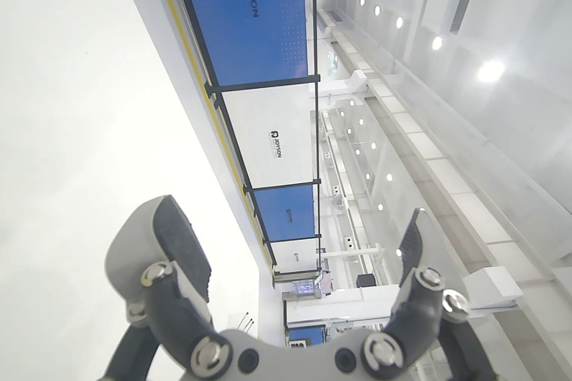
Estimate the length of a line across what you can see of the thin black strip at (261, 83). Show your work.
Real span ~ 97.4 cm
Edges: (208, 90), (320, 77)
Span in the image = sqrt((320 - 208)**2 + (90 - 77)**2) = 113 px
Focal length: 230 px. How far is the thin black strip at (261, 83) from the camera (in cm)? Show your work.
Distance from the camera = focal length * real span / span in the image = 230 * 97.4 / 113 = 198.2 cm
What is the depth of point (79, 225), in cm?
22.0
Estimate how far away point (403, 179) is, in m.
4.67
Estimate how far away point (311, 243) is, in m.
3.52
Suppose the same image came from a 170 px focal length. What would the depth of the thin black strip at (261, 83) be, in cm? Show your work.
Distance from the camera = focal length * real span / span in the image = 170 * 97.4 / 113 = 146.5 cm
